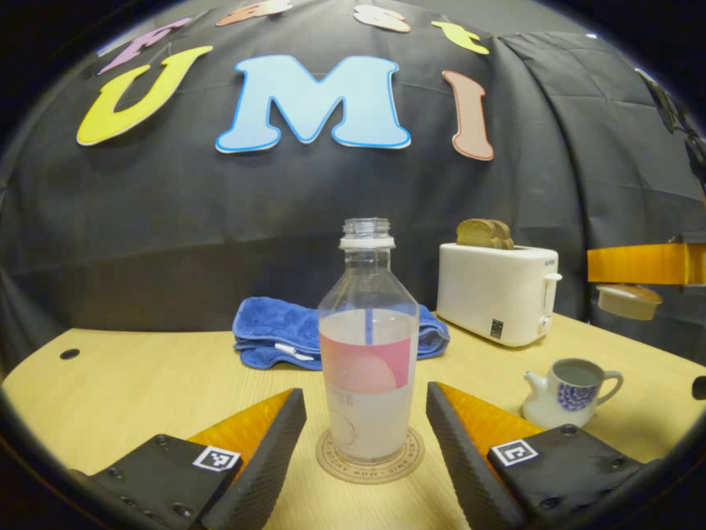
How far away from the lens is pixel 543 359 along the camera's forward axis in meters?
0.294

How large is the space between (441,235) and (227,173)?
0.429 meters

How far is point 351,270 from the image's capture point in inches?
5.56

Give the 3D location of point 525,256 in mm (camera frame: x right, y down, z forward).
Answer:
(252, -18, 320)

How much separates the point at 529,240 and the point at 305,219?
1.810 ft

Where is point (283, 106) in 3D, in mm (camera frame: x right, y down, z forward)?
(-130, -338, 388)

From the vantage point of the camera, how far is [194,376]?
285 mm

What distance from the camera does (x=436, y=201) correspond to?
487 millimetres

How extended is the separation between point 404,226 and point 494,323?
0.256m

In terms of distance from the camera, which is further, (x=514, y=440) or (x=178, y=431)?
(x=178, y=431)

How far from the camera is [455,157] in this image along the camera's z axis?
0.490 metres

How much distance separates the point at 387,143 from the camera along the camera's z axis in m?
0.437

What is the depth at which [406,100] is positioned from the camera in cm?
44.9

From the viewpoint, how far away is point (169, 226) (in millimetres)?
382

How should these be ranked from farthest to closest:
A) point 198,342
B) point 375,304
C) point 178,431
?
point 198,342 → point 178,431 → point 375,304

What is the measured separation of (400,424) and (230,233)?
40.2cm

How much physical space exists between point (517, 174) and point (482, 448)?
700 mm

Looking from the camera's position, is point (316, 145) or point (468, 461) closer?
point (468, 461)

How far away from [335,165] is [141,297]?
1.571ft

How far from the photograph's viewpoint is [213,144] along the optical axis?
374 millimetres

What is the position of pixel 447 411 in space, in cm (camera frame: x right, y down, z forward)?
(4.5, 8.0, 10.0)

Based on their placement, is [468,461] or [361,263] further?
[361,263]

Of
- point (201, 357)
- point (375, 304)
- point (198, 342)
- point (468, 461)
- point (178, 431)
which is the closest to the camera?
point (468, 461)
